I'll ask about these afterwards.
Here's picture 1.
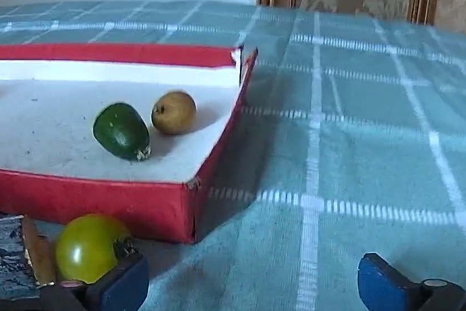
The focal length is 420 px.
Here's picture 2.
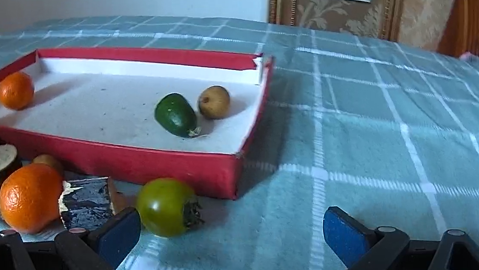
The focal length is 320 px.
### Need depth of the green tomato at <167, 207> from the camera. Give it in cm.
About 16.1 centimeters.

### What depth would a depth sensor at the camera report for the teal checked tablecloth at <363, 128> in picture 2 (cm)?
Close to 28.7 centimeters.

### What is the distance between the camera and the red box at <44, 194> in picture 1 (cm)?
Close to 18.4 centimeters.

